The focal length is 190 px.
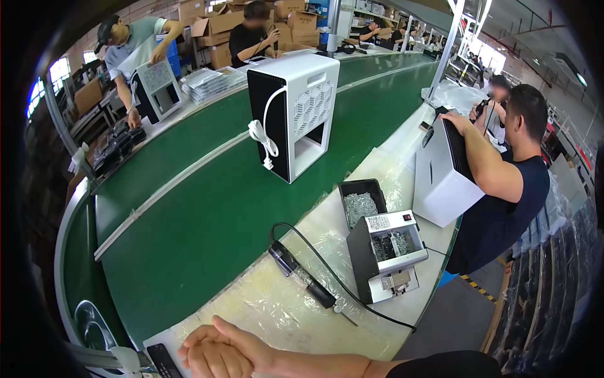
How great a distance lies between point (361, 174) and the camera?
2.067 ft

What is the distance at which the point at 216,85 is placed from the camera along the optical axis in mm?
905

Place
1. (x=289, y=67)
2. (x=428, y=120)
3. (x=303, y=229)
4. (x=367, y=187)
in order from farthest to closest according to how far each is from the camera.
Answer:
(x=428, y=120), (x=367, y=187), (x=303, y=229), (x=289, y=67)

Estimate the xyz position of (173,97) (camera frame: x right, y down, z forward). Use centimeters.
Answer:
(-82.6, -51.6, 81.5)

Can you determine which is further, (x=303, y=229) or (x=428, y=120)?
(x=428, y=120)

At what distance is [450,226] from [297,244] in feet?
1.695

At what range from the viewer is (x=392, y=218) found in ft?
1.242

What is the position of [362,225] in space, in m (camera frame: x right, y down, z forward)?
(0.095, 0.082, 0.383)

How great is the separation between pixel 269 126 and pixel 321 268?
358mm

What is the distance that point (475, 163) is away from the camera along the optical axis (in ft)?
1.112

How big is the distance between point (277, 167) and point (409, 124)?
2.457 ft

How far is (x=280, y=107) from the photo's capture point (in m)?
0.386

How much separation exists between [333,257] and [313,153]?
14.33 inches

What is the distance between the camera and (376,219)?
37.5 cm

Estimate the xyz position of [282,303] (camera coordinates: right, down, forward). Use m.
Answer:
(-0.075, 0.269, 0.382)

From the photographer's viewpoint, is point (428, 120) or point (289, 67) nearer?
point (289, 67)

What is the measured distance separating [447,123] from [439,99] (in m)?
0.714

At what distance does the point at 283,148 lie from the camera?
490 mm

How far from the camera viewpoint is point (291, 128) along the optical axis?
1.476ft

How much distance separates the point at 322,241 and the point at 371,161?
1.148ft

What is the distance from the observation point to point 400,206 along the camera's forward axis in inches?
21.86

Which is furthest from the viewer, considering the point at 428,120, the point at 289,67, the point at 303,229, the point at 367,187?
the point at 428,120

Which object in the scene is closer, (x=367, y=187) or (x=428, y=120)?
(x=367, y=187)
